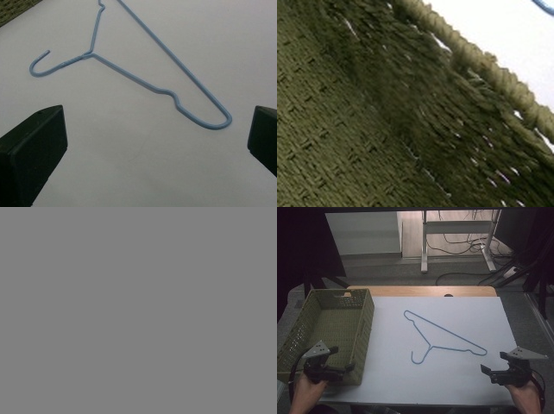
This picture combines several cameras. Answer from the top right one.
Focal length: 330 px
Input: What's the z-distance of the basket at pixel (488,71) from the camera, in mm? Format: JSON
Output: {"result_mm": 92}
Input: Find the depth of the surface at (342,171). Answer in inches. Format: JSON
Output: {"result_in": 7.5}
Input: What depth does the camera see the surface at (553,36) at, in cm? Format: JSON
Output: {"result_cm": 27.6}
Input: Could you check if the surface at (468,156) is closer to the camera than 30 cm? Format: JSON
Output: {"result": true}
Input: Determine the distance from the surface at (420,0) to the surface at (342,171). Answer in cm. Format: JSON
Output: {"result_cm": 12.0}
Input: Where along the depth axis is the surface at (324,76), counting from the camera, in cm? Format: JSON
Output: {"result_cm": 22.0}
